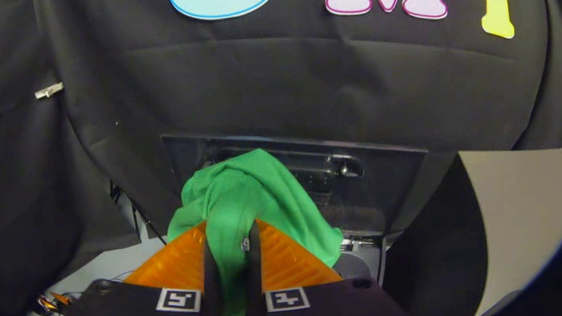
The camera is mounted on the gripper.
is the surface at (395, 215) behind the green garment @ (249, 199) depth-wise
Yes.
Tell me the distance from the camera to the washing machine @ (369, 265). Give it in inches.
Roughly 14 inches.
What's the distance to the surface at (68, 40) from the camera position, in inches?
Roughly 20 inches.
How far away does the surface at (316, 129) sit from the point where this was shot, in inches?
Roughly 29 inches.
How far does the surface at (71, 221) lie from the point of view of this shot, in inches?
Roughly 32 inches.
